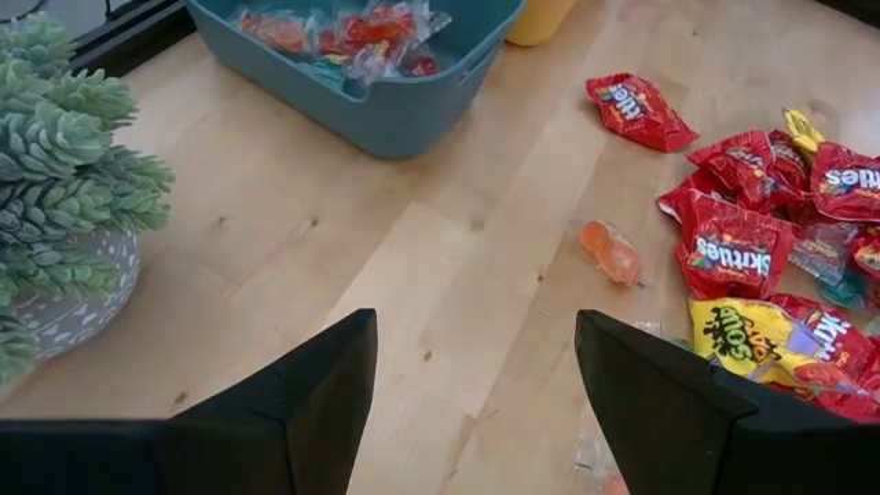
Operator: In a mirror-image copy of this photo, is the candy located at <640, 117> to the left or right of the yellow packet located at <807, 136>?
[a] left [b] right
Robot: [b]
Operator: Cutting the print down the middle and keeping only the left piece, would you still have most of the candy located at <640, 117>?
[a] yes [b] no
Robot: [b]
